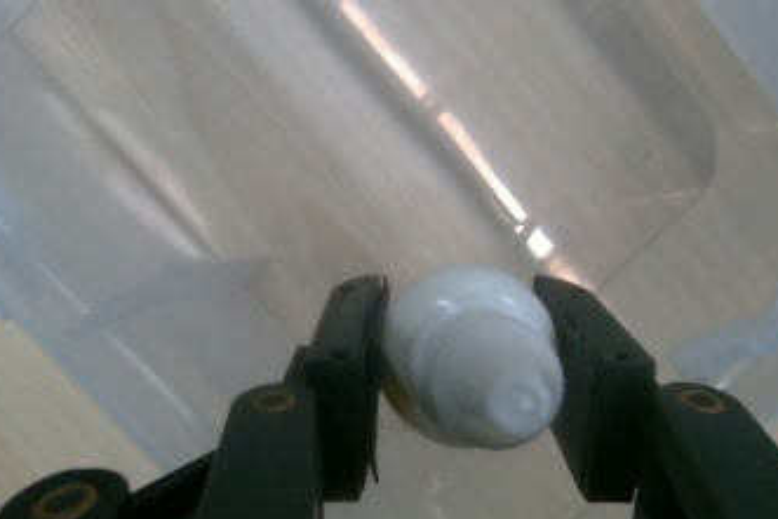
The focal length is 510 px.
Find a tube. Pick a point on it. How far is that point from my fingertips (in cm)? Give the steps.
Where the fingertips would meet: pixel (448, 311), depth ≈ 11.2 cm
Tube: pixel (475, 353), depth ≈ 7.5 cm
Ahead = object depth − fingertip depth = 7.5 − 11.2 = -3.7 cm
Right of the fingertips ≈ 0.1 cm
Down from the fingertips ≈ 0.4 cm
Straight-line distance = √(ahead² + right² + down²) = √((-3.7)² + 0.1² + 0.4²) = 3.7 cm
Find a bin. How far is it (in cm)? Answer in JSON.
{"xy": [203, 177], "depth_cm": 18.9}
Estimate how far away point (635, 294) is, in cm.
19.9
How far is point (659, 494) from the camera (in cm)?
6.9
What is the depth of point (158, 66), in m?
0.185
